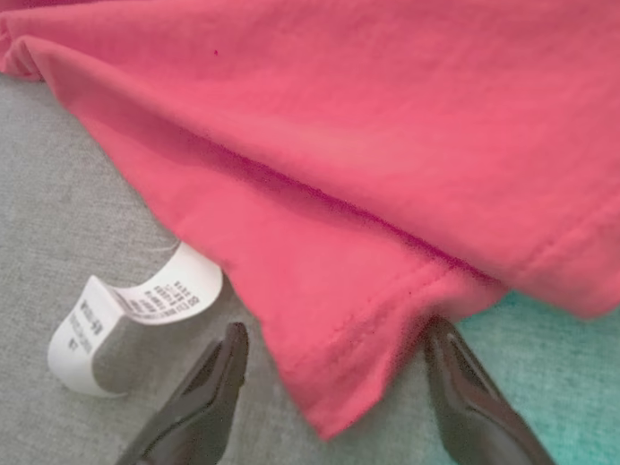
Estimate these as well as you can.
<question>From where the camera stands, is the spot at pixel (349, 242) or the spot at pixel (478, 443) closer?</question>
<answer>the spot at pixel (478, 443)</answer>
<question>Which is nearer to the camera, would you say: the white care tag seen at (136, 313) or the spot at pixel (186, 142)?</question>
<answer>the white care tag seen at (136, 313)</answer>
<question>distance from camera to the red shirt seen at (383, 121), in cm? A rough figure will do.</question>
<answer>around 12 centimetres</answer>
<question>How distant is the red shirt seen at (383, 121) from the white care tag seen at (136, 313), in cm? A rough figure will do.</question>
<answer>around 8 centimetres</answer>
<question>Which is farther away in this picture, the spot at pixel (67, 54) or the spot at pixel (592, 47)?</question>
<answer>the spot at pixel (67, 54)</answer>
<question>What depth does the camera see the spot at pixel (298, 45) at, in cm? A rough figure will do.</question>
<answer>around 14 centimetres</answer>
